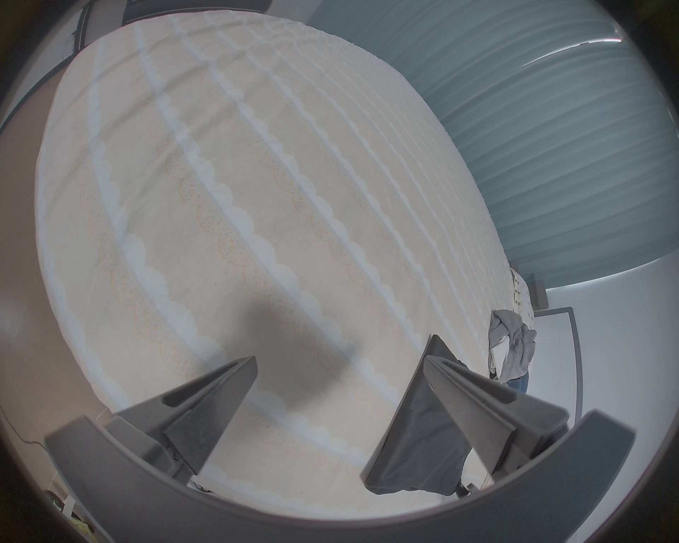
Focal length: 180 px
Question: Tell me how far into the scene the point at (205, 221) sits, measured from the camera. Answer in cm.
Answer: 11.4 centimetres.

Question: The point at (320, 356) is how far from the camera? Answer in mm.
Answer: 145 millimetres.

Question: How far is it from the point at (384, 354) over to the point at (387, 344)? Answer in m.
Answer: 0.011 metres.

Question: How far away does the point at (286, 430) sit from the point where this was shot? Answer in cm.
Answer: 11.2 centimetres.

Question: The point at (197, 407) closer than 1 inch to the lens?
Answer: Nope.

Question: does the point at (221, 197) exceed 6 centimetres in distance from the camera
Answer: Yep.

